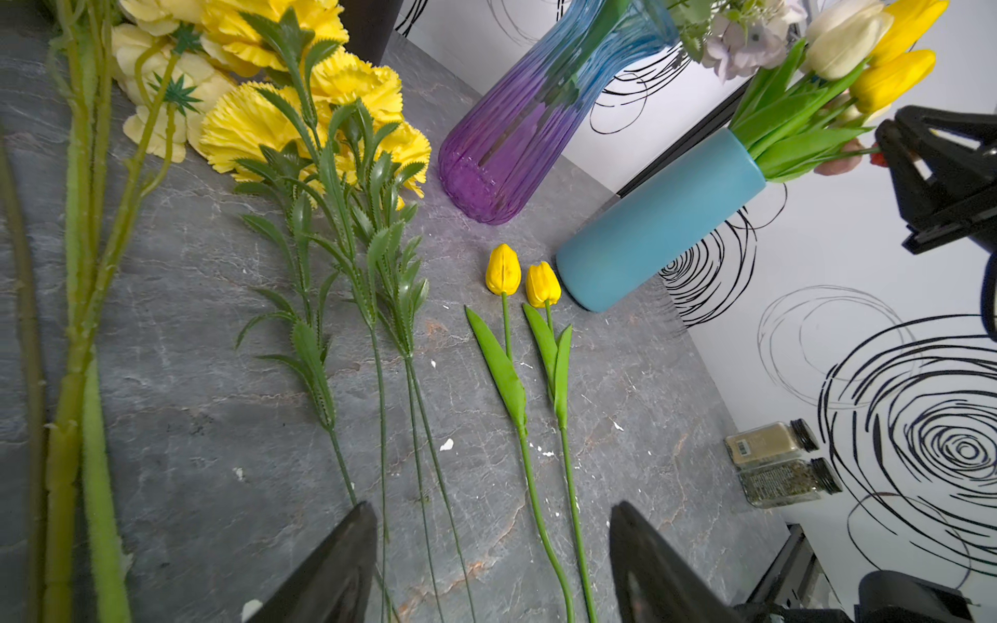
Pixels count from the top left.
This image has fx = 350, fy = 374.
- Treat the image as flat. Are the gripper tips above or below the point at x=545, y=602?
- above
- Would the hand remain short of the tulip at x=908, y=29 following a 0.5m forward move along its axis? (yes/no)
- no
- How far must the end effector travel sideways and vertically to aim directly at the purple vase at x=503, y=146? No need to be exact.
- 0.01m right / 0.07m up
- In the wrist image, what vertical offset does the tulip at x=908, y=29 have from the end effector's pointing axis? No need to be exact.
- 0.15m up
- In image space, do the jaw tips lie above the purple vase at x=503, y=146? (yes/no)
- no
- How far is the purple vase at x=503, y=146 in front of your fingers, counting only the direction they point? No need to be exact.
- approx. 0.30m
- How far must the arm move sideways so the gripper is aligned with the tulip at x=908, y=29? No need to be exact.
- 0.30m right
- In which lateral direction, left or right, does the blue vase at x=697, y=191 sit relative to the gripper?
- right
